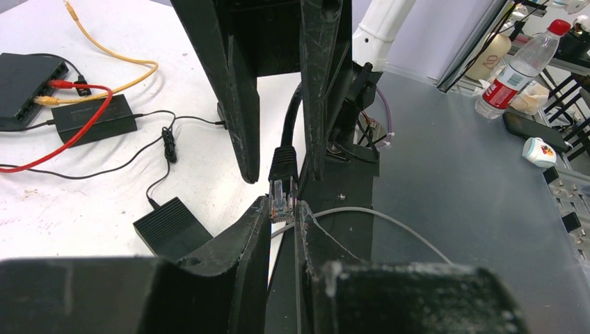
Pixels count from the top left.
- How much jaw opening does the plug at (283, 179) require?
- 0.013m
- Which one is more distant from the lens: the black ribbed box at (170, 231) or the plug at (283, 179)?
- The black ribbed box
- What distance separates the black adapter at (115, 123) from the camera?
- 0.472m
